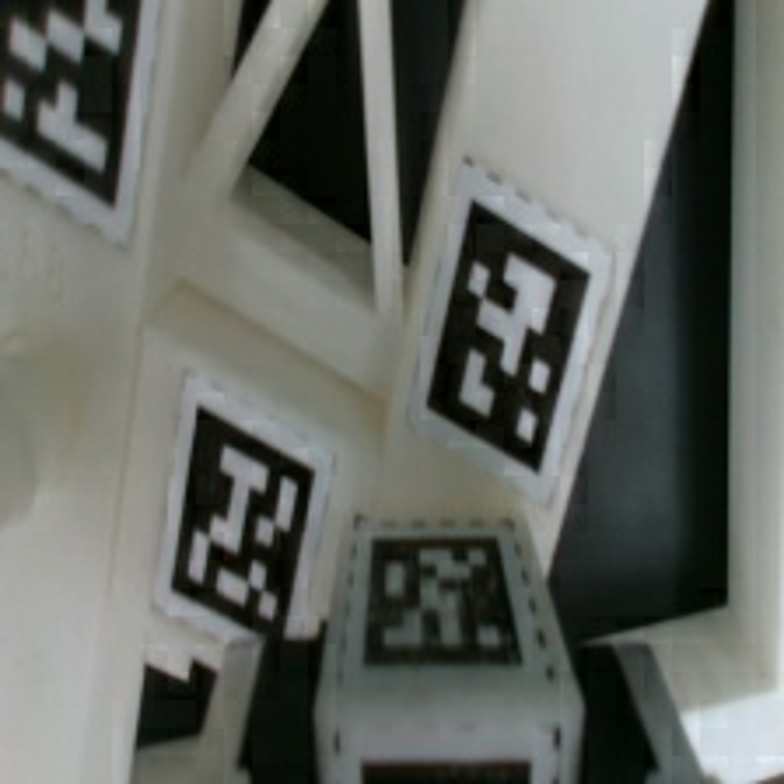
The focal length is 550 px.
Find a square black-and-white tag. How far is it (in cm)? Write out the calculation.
Position in the image: (250, 491)
Edge pixels: (168, 502), (320, 525)
Apparent size = sqrt((320 - 168)^2 + (525 - 502)^2) = 154 px
True size: about 2.5 cm
Depth = focal length * true size / apparent size = 550 * 2.5 / 154 = 8.9 cm
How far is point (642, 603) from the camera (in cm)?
20.6
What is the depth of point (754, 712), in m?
0.18
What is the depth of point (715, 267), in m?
0.18
